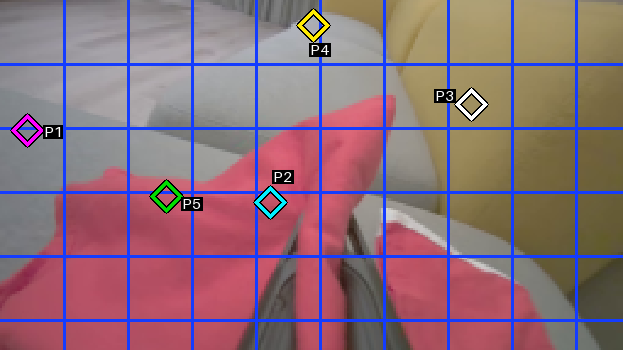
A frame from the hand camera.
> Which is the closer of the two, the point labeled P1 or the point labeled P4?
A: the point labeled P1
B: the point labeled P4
A
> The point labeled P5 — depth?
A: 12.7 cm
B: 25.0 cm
A
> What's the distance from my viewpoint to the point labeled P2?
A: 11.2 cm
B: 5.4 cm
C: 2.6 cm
A
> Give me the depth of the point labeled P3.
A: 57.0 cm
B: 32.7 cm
A
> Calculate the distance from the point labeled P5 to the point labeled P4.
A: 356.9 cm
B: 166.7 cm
B
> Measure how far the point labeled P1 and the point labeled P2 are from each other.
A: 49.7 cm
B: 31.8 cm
B
